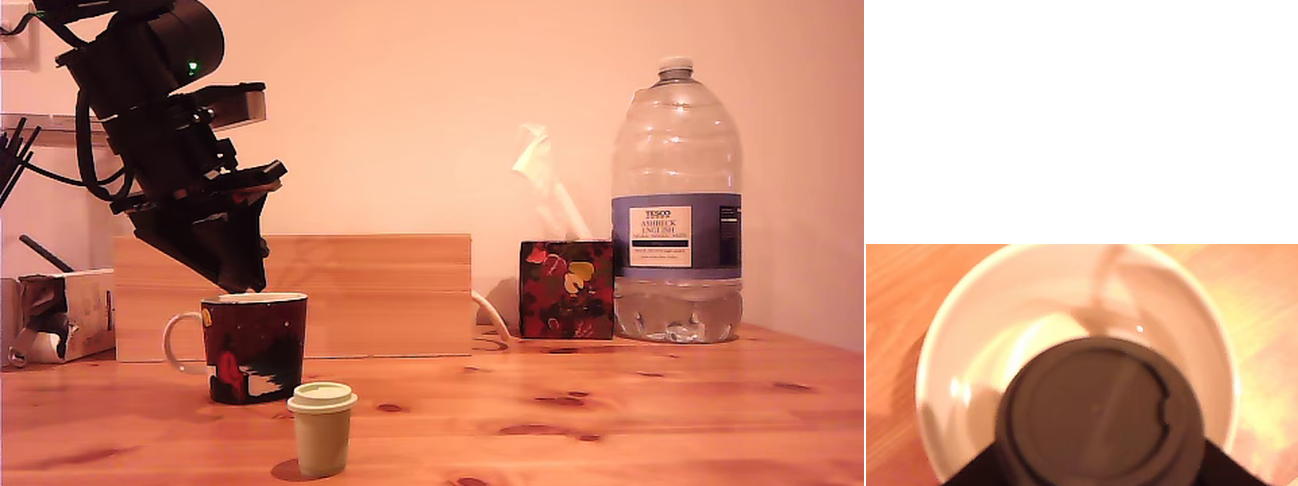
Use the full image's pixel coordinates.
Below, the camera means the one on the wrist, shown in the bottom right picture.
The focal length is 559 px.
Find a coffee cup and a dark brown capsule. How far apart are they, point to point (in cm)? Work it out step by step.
Coffee cup: at (1077, 390), depth: about 9.2 cm
Dark brown capsule: at (1098, 433), depth: about 8.8 cm
Offset across the image: about 0.7 cm
Depth offset = 9.2 - 8.8 = 0.4 cm
Distance = sqrt(offset across the image^2 + depth offset^2) = sqrt(0.7^2 + 0.4^2) = 0.8 cm
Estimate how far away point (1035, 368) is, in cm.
9.4
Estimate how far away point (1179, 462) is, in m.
0.088
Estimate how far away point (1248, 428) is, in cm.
21.9
